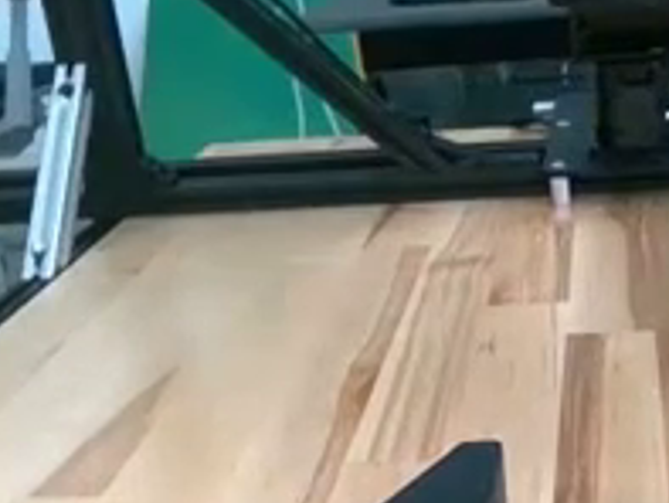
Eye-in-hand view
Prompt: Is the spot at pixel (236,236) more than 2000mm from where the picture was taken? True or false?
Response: false

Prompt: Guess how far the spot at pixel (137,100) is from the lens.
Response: 825mm

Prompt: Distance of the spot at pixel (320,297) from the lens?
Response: 637mm

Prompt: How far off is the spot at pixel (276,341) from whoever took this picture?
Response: 590mm

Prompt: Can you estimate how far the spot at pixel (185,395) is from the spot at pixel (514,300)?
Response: 178mm

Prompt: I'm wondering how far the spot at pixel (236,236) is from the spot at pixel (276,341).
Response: 190mm

